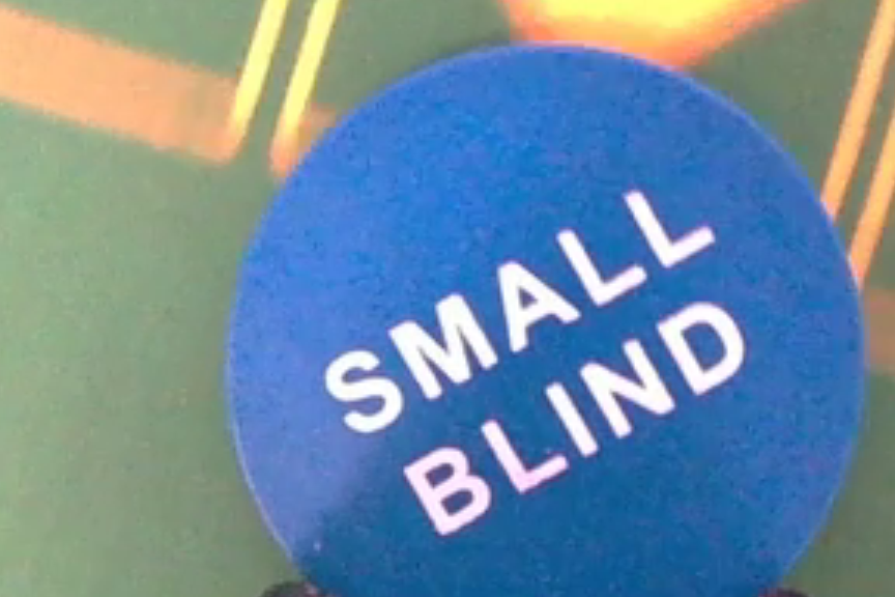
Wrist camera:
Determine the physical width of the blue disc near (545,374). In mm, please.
45 mm

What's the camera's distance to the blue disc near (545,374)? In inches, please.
3.4 in

